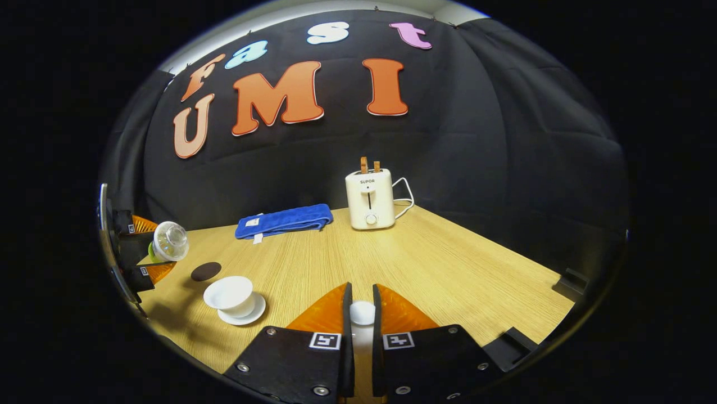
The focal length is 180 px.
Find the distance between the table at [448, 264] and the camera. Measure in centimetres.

26.7 cm

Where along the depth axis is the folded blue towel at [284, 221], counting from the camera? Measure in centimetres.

57.0 cm

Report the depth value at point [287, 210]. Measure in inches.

26.4 in

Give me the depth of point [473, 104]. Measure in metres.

0.531 m

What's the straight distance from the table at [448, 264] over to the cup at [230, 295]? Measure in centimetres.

34.3 cm

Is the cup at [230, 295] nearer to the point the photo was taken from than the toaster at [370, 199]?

yes

